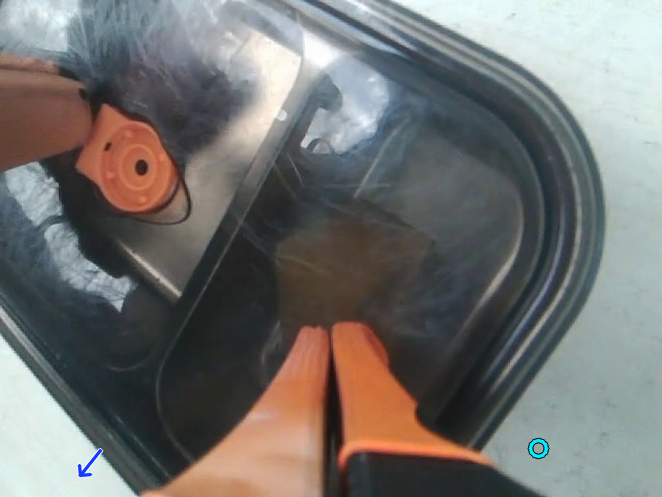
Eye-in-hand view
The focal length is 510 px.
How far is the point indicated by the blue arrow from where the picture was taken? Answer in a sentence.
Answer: The depth of the point indicated by the blue arrow is 24.5 cm.
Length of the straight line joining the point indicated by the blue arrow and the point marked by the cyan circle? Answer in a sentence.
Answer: A string stretched from the point indicated by the blue arrow to the point marked by the cyan circle would measure 20.8 cm.
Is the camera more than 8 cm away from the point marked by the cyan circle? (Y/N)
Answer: Y
